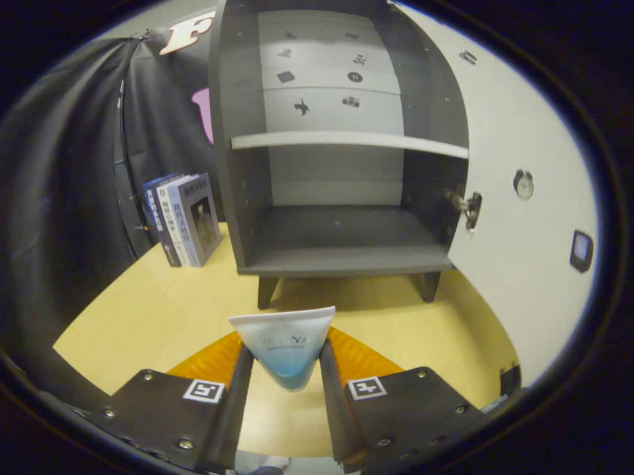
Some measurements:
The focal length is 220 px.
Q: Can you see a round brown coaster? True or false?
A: false
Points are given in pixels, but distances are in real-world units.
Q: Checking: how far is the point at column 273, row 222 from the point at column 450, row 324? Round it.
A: about 45 cm
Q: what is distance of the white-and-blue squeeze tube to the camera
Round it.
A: about 10 cm
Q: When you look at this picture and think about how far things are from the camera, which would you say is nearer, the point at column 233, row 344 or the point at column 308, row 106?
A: the point at column 233, row 344
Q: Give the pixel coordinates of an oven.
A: not in this picture
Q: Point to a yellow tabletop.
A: column 150, row 310
